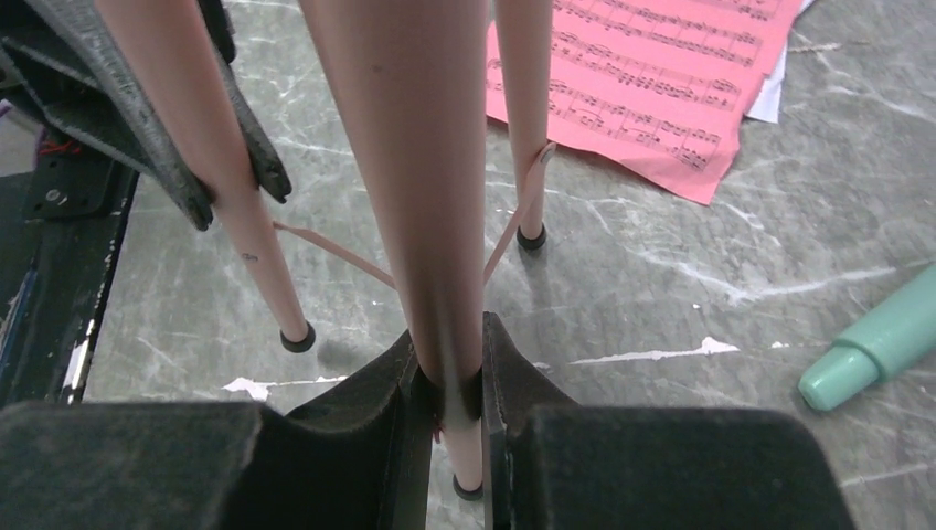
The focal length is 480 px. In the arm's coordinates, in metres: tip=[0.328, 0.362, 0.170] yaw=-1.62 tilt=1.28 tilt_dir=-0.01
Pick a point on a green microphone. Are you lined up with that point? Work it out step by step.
Green microphone: pixel (883, 337)
Spot straight below the gripper: (498, 395)
Offset right in the image ≈ 0.210 m
Offset up in the image ≈ 0.023 m
Image right, in the arm's axes = (cos(yaw), sin(yaw)) = (cos(-1.62), sin(-1.62)) = (-0.049, -0.999)
Image up, in the arm's axes = (-sin(yaw), cos(yaw)) = (0.999, -0.049)
Move = offset right × image right + offset up × image up = 0.210 × (-0.049, -0.999) + 0.023 × (0.999, -0.049) = (0.013, -0.211) m
New position = tip + move = (0.328, 0.362) + (0.013, -0.211) = (0.341, 0.151) m
Length of the move = √(0.013² + (-0.211)²) = 0.211 m
Lined up (within 0.02 m)? 0.211 ≥ 0.02, so no
